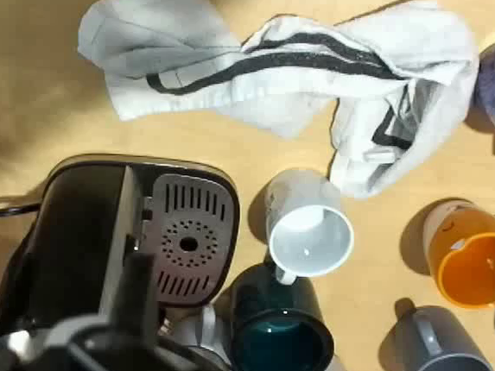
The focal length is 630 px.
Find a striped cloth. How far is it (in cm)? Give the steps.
Location: (276, 71)
Endpoints: (90, 62), (467, 107)
Apparent size = √((467 - 90)² + (107 - 62)²) = 380 px
Real size ≈ 33.5 cm
Depth = focal length · real size / apparent size = 630 · 33.5 / 380 = 55.5 cm
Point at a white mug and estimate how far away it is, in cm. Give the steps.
Location: (308, 230)
Endpoints: (297, 169), (316, 276)
Apparent size = √((316 - 297)² + (276 - 169)²) = 109 px
Real size ≈ 10.5 cm
Depth = focal length · real size / apparent size = 630 · 10.5 / 109 = 60.7 cm
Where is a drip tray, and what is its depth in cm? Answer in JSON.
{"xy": [190, 234], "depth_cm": 62.5}
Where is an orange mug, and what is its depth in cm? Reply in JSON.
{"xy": [470, 265], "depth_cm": 63.1}
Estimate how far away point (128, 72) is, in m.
0.56
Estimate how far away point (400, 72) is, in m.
0.53
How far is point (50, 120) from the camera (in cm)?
59.3
